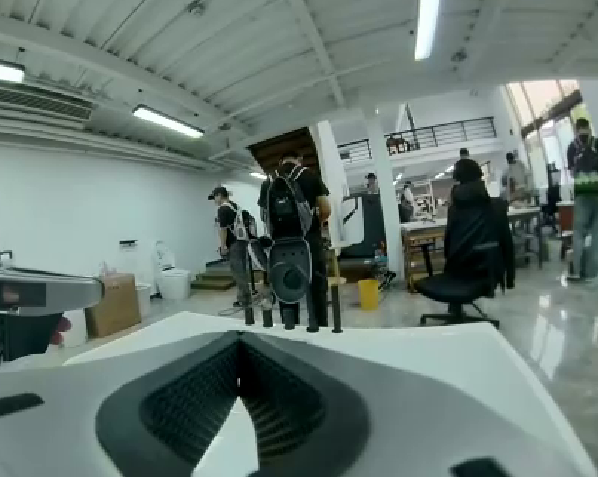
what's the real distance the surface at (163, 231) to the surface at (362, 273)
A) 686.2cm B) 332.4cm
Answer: B) 332.4cm
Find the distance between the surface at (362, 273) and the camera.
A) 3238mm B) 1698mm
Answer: A) 3238mm
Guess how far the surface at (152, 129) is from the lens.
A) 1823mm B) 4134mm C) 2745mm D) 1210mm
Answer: C) 2745mm
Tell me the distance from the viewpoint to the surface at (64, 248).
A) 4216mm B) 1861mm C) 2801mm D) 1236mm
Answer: B) 1861mm
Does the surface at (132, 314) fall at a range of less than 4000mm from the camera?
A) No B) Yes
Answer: B) Yes
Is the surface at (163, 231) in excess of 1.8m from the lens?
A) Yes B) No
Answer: A) Yes
